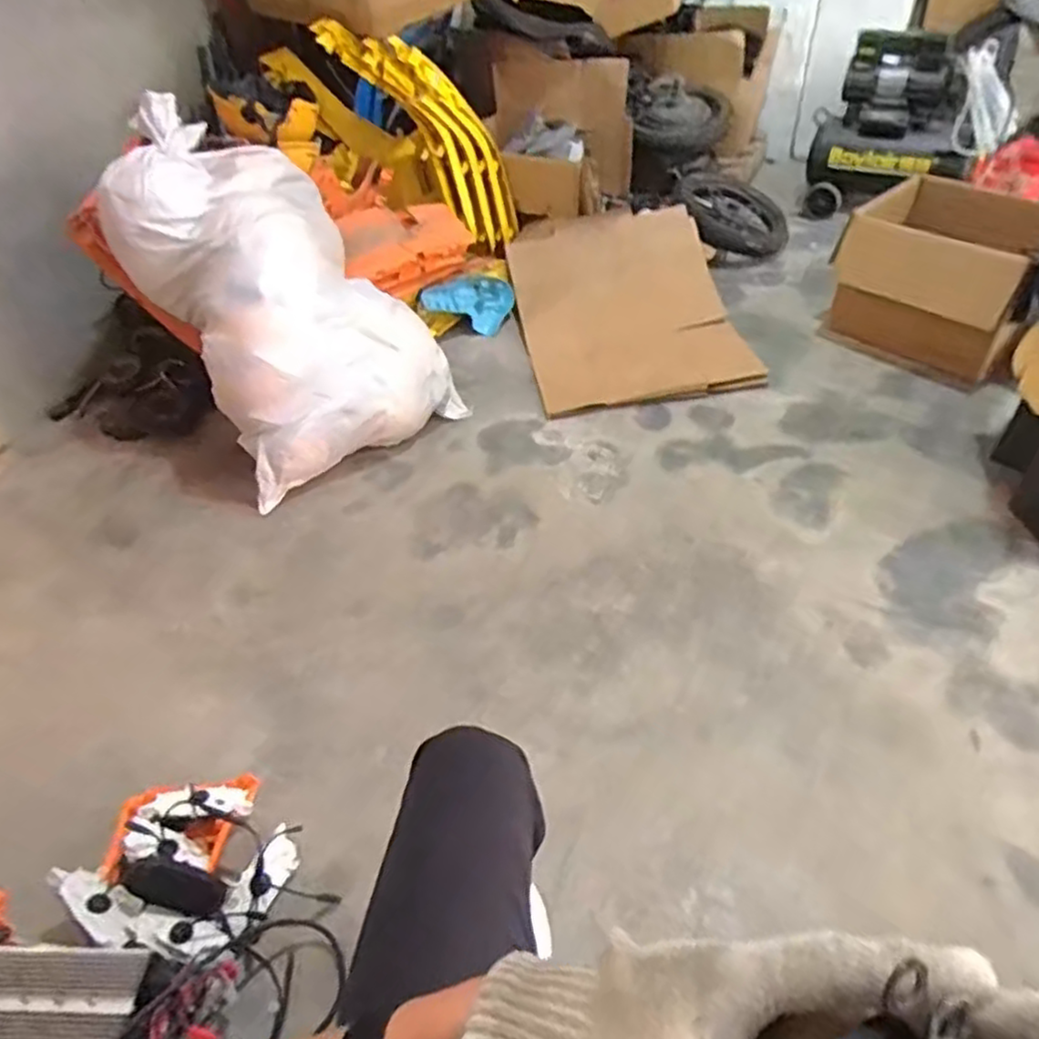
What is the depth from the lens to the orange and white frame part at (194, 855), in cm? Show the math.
Edge pixels: (77, 925), (258, 781)
Physical size parallel to the image plane ≈ 33.1 cm
Apparent size = √((258 − 77)² + (925 − 781)²) = 231 px
Focal length ≈ 700 px
Distance from the camera = focal length × physical size / apparent size = 700 × 33.1 / 231 = 100.3 cm
